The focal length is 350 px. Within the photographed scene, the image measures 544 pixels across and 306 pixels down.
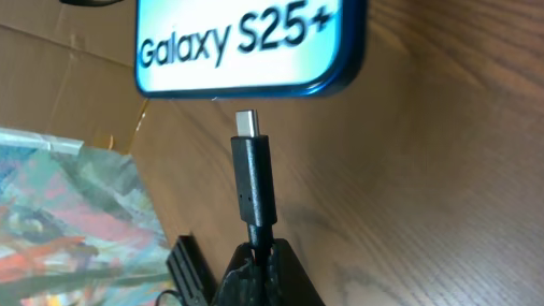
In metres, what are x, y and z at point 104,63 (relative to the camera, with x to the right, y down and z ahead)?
(-0.344, -0.183, 0.691)

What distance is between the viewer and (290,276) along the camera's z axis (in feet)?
0.25

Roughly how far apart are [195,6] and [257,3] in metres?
0.02

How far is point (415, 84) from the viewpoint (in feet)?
1.08

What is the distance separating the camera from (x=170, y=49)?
0.312 ft

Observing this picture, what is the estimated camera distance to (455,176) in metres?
0.29

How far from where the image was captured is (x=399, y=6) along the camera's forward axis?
14.00 inches

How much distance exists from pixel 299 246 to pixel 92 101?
0.56 metres

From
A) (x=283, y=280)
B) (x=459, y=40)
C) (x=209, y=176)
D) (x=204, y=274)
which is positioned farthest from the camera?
(x=209, y=176)

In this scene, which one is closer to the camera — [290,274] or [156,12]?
[290,274]

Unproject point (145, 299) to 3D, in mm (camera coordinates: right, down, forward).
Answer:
(-427, 492, 1168)

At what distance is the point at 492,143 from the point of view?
27.8 centimetres

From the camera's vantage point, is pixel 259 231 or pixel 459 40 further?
pixel 459 40

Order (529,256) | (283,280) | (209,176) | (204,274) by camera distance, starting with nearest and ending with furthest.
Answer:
(283,280) → (529,256) → (204,274) → (209,176)

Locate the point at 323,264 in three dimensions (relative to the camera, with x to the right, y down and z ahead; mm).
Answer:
(53, 117, 373)

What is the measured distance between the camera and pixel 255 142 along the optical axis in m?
0.09

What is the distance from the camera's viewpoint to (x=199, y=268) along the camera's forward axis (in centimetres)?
51.2

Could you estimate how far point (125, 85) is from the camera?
0.74 metres

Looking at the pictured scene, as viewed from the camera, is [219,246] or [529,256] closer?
[529,256]

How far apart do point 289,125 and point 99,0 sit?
1.518 ft

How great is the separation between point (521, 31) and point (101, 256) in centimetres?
105.0

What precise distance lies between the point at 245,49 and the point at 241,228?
1.380ft

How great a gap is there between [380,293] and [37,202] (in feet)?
2.62
